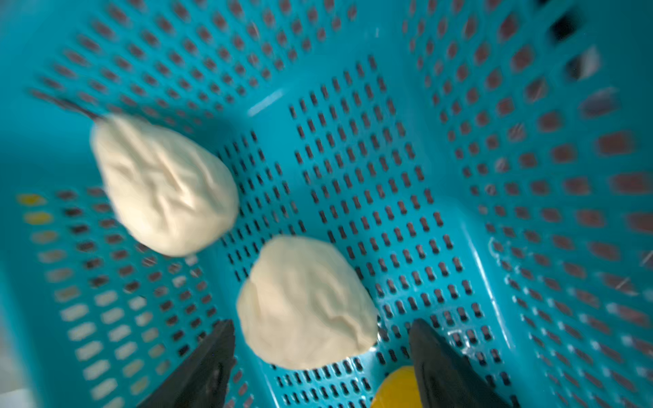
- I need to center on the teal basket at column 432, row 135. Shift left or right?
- right
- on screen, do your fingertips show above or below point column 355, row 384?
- above
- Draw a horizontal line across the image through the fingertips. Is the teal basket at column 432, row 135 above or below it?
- above
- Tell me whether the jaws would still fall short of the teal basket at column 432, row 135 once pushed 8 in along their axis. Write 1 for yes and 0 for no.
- 0
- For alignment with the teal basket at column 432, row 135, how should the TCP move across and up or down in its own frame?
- right: 2.7 in, then up: 2.3 in
